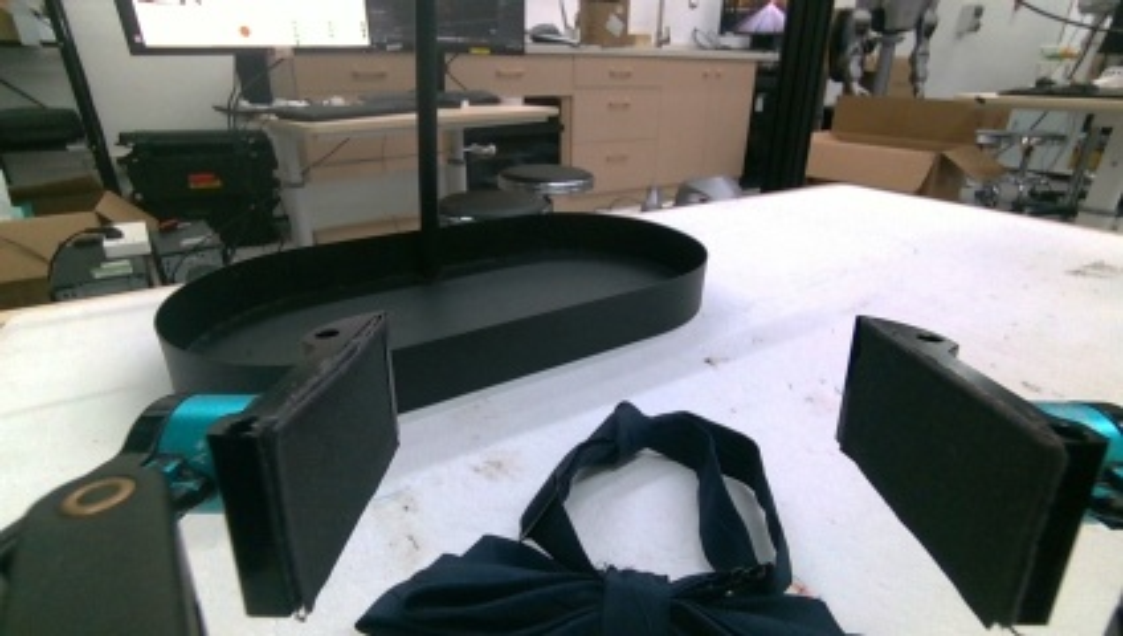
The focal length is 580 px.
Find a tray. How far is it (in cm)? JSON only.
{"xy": [438, 298], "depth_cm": 35.7}
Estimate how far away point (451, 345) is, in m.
0.245
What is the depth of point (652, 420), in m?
0.219
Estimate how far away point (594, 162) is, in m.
3.109
